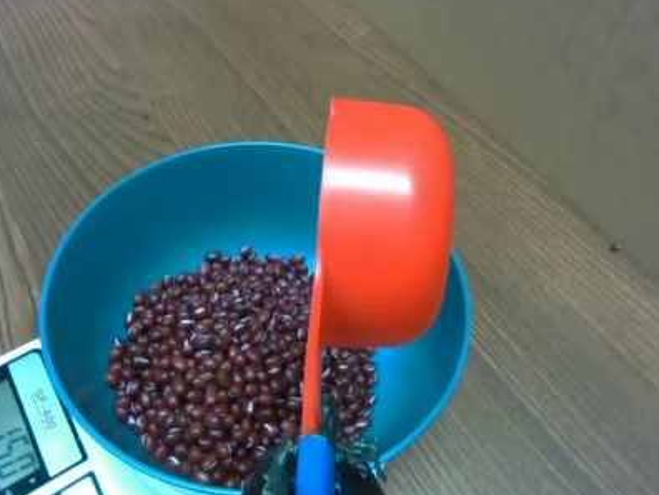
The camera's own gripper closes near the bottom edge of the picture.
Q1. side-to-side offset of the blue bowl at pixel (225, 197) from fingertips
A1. Left: 5.5 centimeters

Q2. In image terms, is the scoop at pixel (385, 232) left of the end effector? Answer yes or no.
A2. No

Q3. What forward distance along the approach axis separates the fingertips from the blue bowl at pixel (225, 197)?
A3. 19.8 centimeters

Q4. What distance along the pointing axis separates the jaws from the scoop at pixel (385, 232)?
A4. 2.9 centimeters

